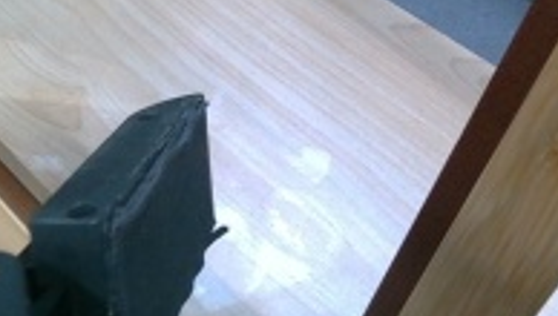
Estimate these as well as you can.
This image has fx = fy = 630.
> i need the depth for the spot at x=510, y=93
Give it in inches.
3.4 in.
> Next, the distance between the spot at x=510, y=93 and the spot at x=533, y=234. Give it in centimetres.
2.1 cm.
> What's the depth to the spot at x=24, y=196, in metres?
0.202 m.
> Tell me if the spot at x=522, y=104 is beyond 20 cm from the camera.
No.
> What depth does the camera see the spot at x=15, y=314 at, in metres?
0.063 m.
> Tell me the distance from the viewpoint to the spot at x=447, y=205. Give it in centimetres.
9.8 cm.
